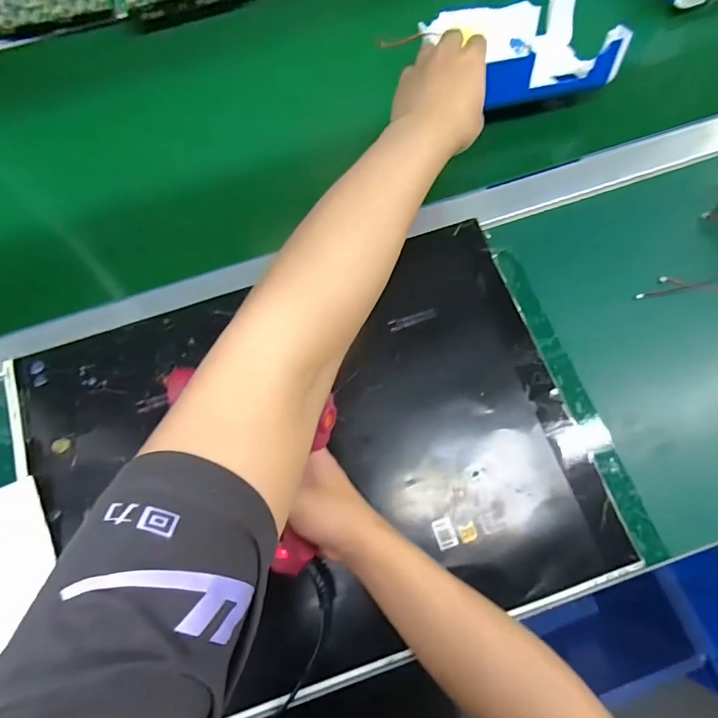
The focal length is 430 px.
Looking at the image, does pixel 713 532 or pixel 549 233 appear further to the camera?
pixel 549 233

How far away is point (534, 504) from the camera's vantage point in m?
0.376

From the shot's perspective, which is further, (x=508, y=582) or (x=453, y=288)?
(x=453, y=288)

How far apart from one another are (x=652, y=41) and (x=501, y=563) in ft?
2.287

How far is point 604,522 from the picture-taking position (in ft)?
1.225

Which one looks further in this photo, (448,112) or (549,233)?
(549,233)

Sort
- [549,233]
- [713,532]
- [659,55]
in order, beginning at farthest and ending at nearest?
[659,55]
[549,233]
[713,532]

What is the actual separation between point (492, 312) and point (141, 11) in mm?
561

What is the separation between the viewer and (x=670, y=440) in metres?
0.395

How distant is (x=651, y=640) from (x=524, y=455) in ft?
2.491

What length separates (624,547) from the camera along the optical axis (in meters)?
0.367

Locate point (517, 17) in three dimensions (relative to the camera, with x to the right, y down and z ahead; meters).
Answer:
(0.183, -0.394, 0.524)

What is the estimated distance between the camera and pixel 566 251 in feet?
1.513

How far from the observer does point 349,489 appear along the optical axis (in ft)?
1.099

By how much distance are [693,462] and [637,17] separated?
634 millimetres

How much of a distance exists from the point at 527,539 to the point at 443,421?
4.74 inches

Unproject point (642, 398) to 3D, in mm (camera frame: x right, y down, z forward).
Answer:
(264, 38, 410)

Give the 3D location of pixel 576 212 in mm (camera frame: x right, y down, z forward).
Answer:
(227, -151, 466)

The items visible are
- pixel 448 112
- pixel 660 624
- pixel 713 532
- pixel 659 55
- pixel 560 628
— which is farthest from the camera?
pixel 560 628

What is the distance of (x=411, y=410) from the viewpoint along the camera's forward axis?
402 millimetres

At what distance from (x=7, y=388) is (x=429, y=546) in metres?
0.420

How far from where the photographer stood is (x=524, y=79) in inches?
18.20

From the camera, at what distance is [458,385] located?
0.412m
